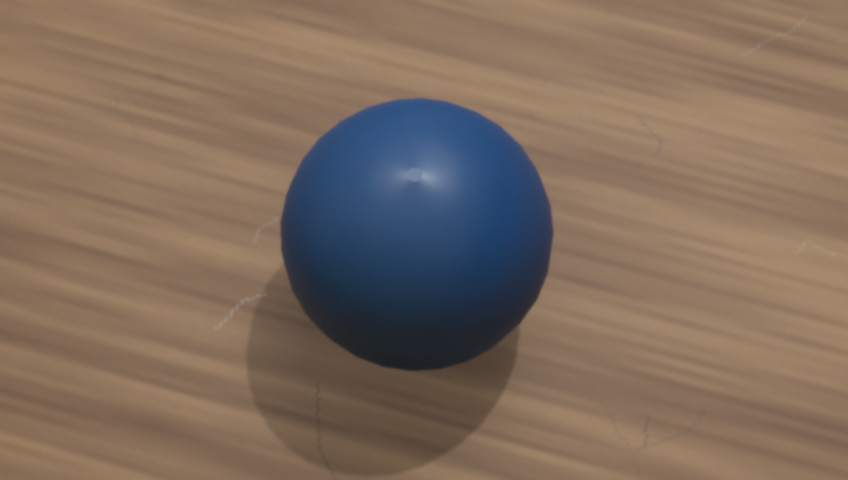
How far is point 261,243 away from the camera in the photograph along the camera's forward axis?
383mm

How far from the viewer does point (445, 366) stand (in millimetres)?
348

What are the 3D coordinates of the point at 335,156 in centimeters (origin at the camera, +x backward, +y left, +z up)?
(-33.4, 1.8, 1.7)

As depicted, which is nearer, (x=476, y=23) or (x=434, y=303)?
(x=434, y=303)

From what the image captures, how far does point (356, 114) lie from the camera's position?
345mm

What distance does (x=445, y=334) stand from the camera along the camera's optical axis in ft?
1.090

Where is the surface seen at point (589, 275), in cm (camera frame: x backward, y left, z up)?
(-37.9, -3.7, -0.8)

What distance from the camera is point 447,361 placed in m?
0.342

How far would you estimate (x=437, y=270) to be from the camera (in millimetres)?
325

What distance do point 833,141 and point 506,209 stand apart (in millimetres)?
101

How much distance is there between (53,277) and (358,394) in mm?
75

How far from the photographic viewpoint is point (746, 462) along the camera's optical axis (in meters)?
0.361

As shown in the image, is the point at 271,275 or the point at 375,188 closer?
the point at 375,188

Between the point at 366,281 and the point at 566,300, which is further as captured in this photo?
the point at 566,300

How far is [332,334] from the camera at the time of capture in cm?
34.3

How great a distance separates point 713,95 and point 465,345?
0.330ft

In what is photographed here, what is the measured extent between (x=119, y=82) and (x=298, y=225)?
8.6 cm
